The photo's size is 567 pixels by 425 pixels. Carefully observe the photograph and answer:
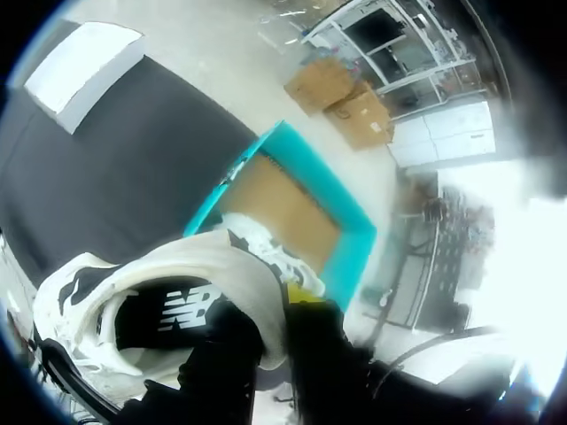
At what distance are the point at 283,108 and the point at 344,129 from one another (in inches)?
28.18

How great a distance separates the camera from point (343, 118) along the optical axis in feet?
5.409

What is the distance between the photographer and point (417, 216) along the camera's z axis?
6.735ft

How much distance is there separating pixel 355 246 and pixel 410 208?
2.519m

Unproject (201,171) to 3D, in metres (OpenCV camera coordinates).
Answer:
(-0.175, -0.097, 0.398)

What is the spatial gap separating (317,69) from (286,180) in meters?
1.277

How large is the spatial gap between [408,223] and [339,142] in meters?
1.841

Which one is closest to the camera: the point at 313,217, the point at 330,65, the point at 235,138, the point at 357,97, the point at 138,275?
the point at 138,275

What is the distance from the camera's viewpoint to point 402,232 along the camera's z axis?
2503 mm

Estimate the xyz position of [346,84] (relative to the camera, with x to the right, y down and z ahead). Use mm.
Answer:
(619, -1154, 1298)

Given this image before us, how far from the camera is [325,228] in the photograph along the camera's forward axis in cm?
56.8

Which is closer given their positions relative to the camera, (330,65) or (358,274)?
(358,274)

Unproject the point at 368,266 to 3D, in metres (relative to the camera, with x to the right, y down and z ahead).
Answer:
(1.069, 0.631, 1.965)

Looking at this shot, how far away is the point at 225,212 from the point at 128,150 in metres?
0.280

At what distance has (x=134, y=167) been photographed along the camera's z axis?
31.4 cm

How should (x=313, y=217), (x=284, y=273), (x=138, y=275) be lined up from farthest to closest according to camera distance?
(x=313, y=217), (x=284, y=273), (x=138, y=275)

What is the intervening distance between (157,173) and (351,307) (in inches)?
84.98

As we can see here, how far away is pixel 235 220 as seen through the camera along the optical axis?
385 millimetres

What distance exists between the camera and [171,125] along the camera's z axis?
35.7 centimetres

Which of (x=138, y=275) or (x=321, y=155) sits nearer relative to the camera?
(x=138, y=275)

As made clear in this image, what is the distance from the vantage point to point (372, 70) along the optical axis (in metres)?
1.603

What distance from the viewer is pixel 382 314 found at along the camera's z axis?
2127mm
